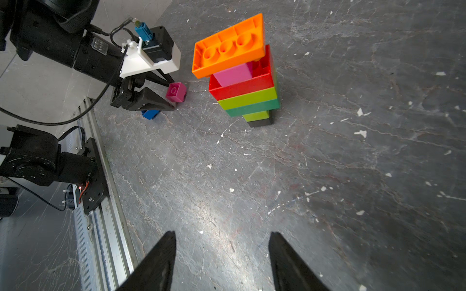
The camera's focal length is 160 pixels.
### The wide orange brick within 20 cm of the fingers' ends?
yes

